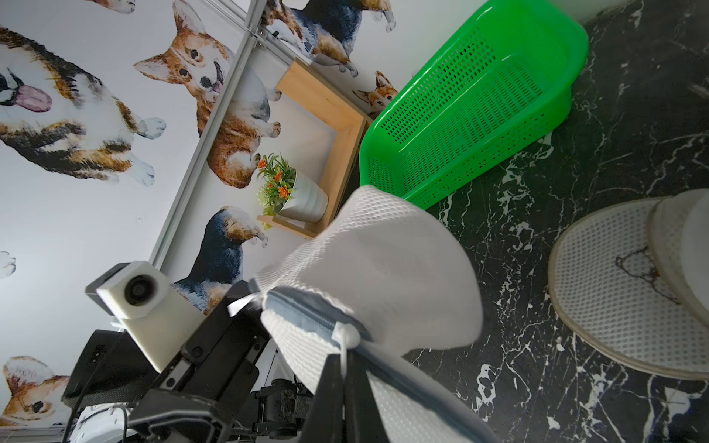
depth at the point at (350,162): 27.4 in.
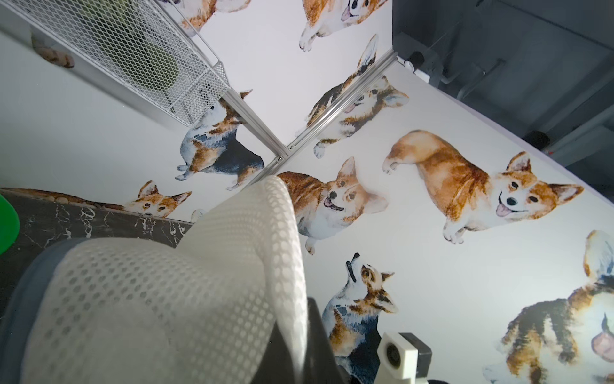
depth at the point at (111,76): 11.3 in.
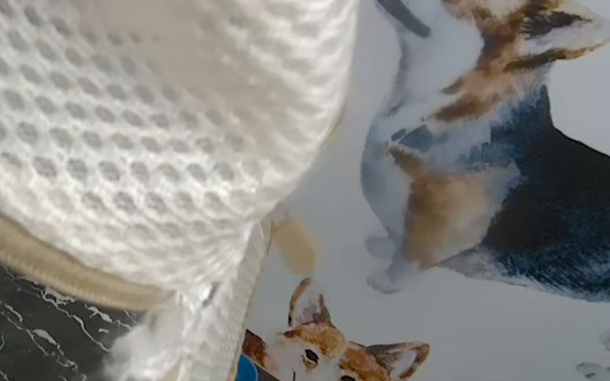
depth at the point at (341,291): 24.5 in.
